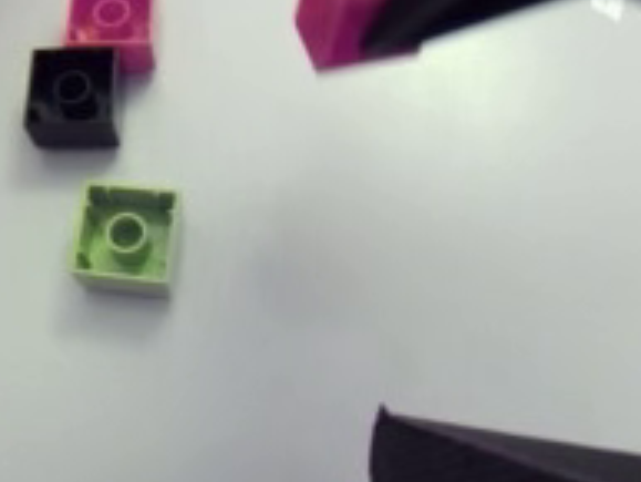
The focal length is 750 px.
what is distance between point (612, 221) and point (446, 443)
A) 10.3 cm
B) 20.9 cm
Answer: B
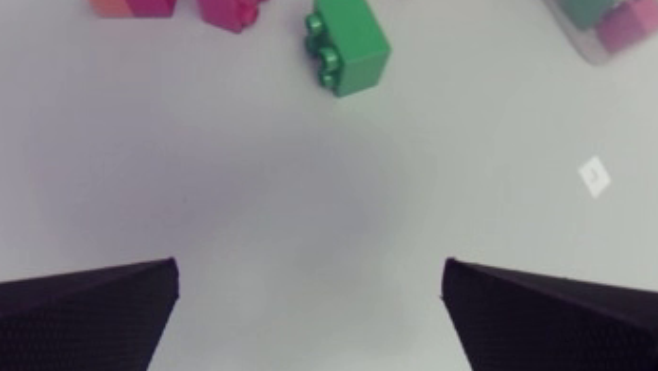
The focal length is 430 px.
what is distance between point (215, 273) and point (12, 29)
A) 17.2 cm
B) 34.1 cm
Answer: A
